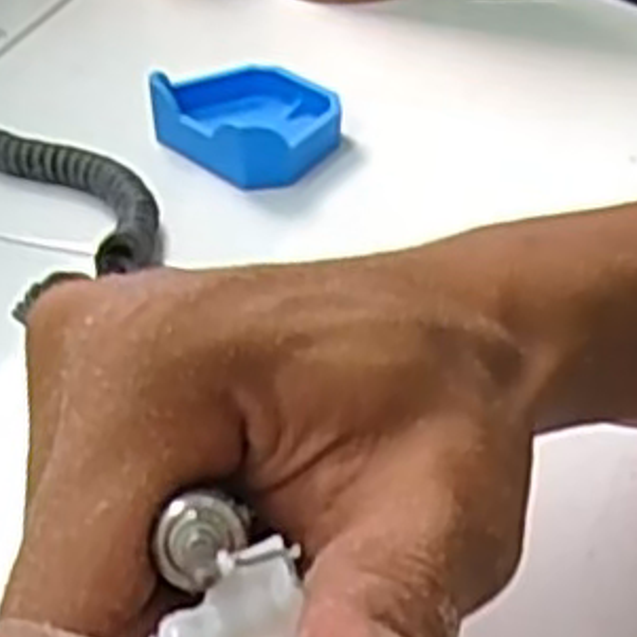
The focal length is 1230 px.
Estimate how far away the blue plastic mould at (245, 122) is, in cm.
51.0
